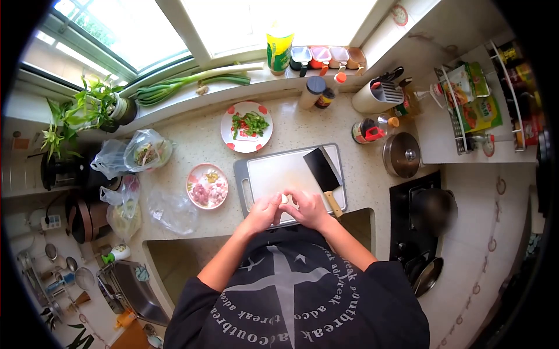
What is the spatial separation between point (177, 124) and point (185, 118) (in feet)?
0.16

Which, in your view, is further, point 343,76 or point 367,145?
point 367,145

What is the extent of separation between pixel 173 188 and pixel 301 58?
732mm

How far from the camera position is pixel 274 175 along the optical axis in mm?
702

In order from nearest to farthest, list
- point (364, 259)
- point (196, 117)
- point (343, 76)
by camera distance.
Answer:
point (364, 259)
point (343, 76)
point (196, 117)

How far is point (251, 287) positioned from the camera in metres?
0.30

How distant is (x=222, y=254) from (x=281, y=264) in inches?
5.59

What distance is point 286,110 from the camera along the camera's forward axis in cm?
71.9

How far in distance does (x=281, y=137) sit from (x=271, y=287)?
55.9cm

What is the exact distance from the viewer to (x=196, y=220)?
69.3cm

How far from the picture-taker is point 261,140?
27.31 inches

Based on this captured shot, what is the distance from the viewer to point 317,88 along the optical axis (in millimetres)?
519

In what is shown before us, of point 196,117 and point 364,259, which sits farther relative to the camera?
point 196,117

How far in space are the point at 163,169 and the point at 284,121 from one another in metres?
0.57

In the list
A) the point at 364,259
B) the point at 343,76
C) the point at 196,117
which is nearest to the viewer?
the point at 364,259

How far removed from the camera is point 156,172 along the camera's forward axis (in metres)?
0.70

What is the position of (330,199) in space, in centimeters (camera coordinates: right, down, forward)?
(22.3, 11.5, 68.3)

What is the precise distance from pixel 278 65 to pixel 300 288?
1.850ft

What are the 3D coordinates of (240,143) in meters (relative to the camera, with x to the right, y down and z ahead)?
(-0.134, -0.107, 0.693)

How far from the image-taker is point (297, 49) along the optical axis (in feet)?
1.67

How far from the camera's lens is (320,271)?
1.030 feet

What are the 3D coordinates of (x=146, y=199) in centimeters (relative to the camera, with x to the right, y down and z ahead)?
(-60.9, 14.0, 69.0)
